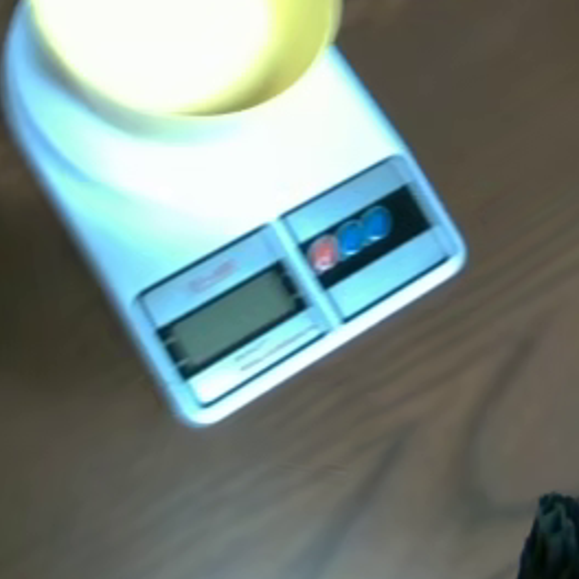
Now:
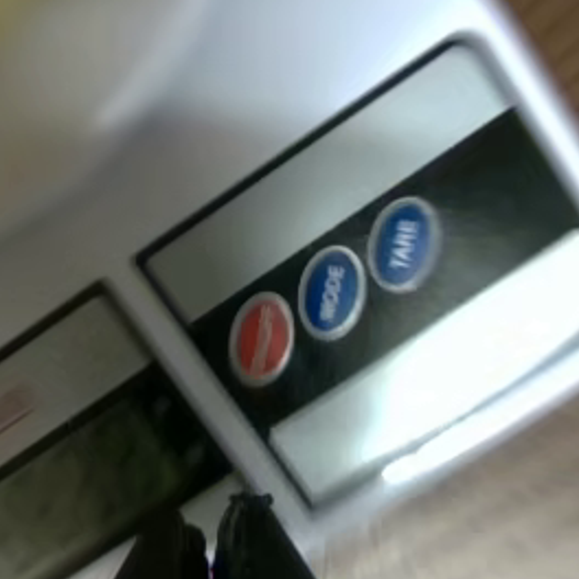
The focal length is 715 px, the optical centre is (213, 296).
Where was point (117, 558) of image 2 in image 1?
[261, 339]
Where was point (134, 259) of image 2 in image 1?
[280, 217]
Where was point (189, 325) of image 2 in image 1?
[299, 244]
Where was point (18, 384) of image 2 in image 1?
[228, 261]
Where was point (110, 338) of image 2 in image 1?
[269, 245]
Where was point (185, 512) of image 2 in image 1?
[291, 321]
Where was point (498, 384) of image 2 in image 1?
[411, 279]
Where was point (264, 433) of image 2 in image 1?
[325, 289]
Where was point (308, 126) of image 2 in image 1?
[342, 177]
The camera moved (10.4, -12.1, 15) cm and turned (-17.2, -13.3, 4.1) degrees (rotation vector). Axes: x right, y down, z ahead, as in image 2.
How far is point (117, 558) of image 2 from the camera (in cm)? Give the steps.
Same point in image 1: (261, 339)
Lens distortion: small
Corrected for the turn = (261, 339) rotated by (17.2, 13.3, -4.1) degrees = (434, 107)
Disparity in y = 107 - 558 = -451 px
Pixels from centre = 107 - 296 = -189 px
Depth = (focal length · move down - pixels from centre · move ahead) / disparity = (715 · (-12.1) - (-189) · 15) / (-451) = (-8651.5 - (-2835)) / (-451) = -5816.5 / (-451) = 12.9 cm
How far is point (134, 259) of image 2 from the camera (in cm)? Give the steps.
Same point in image 1: (280, 217)
Lens distortion: small
Corrected for the turn = (280, 217) rotated by (17.2, 13.3, -4.1) degrees = (454, -39)
Disparity in x = 454 - 134 = 320 px
Pixels from centre = 454 - 213 = 241 px
Depth = (focal length · move right - pixels from centre · move ahead) / disparity = (715 · 10.4 - 241 · 15) / 320 = (7436 - 3615) / 320 = 3821 / 320 = 11.9 cm
